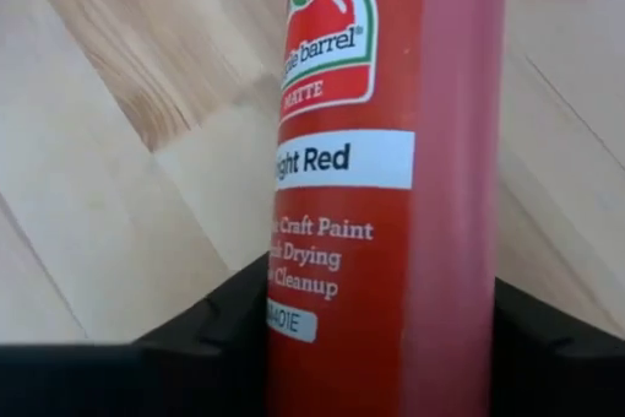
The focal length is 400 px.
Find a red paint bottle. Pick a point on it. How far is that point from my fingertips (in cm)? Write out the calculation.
Where the fingertips would meet: pixel (359, 266), depth ≈ 10.9 cm
Red paint bottle: pixel (381, 185), depth ≈ 6.4 cm
Ahead = object depth - fingertip depth = 6.4 - 10.9 = -4.5 cm
Right of the fingertips ≈ -0.1 cm
Down from the fingertips ≈ -2.0 cm
Total distance = √(ahead² + right² + down²) = √((-4.5)² + (-0.1)² + (-2.0)²) = 4.9 cm
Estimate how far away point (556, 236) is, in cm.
11.3
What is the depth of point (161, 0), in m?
0.125
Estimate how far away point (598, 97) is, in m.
0.118
